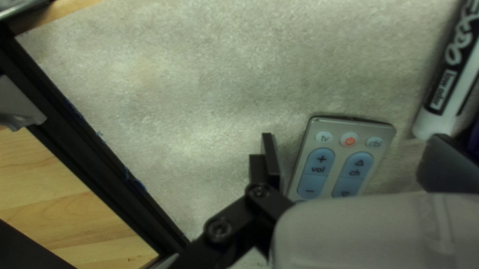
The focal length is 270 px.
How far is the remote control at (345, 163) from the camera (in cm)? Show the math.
Real span ≈ 4.8 cm
Opposite edges: (299, 150), (373, 172)
Span in pixels = √((373 - 299)² + (172 - 150)²) = 77 px
Depth = focal length × real span / span in pixels = 270 × 4.8 / 77 = 16.8 cm
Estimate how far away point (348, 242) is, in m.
0.068
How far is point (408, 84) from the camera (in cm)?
14.8
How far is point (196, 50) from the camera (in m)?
0.140
